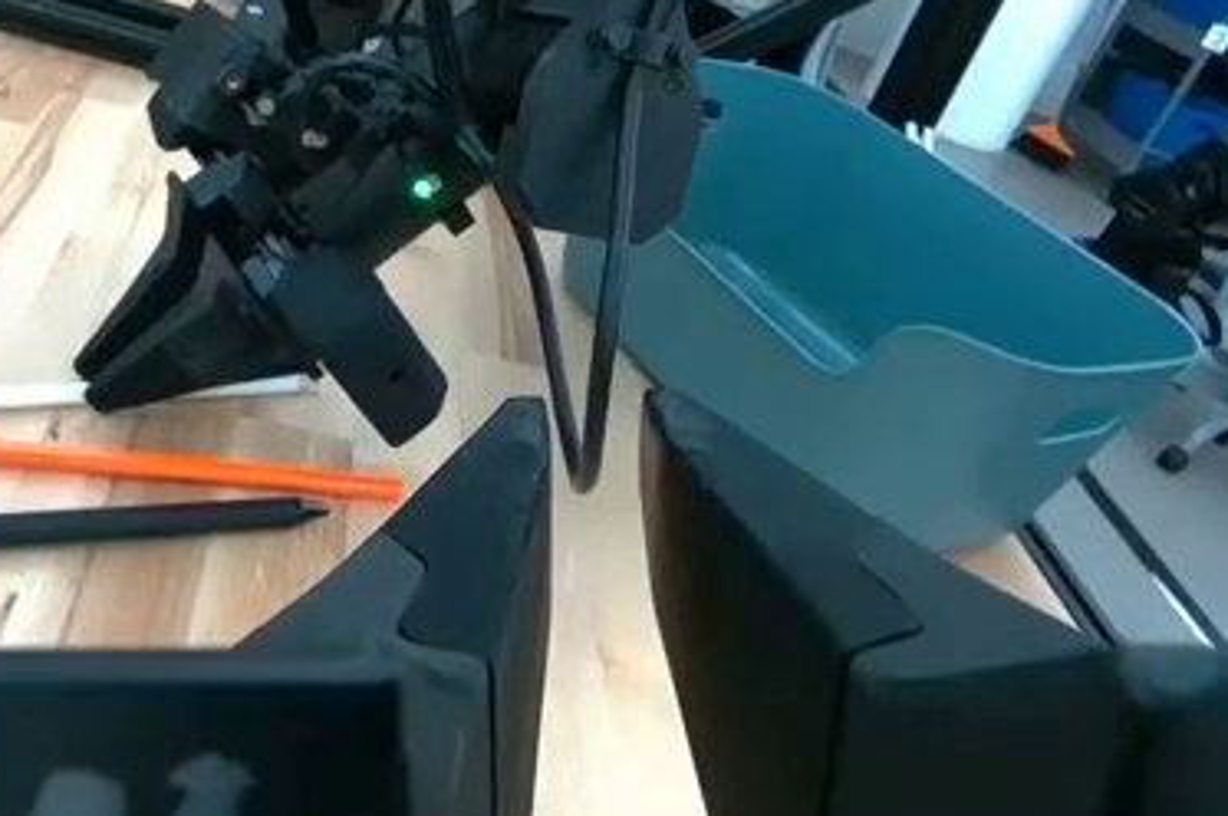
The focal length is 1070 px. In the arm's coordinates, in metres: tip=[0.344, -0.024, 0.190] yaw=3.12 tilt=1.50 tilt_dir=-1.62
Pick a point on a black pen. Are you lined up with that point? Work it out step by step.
Black pen: pixel (90, 524)
Going straight down, the gripper lands: below the picture
Offset right in the picture ≈ -0.080 m
Offset up in the picture ≈ 0.170 m
Picture right, in the arm's axes = (cos(yaw), sin(yaw)) = (cos(3.12), sin(3.12)) = (-1.000, 0.022)
Picture up, in the arm's axes = (-sin(yaw), cos(yaw)) = (-0.022, -1.000)
Move = offset right * picture right + offset up * picture up = -0.080 * (-1.000, 0.022) + 0.170 * (-0.022, -1.000) = (0.076, -0.172) m
Target = tip + move = (0.344, -0.024) + (0.076, -0.172) = (0.420, -0.196) m
Length of the move = sqrt(0.076^2 + (-0.172)^2) = 0.188 m
Lined up (within 0.02 m)? 0.188 >= 0.02, so no
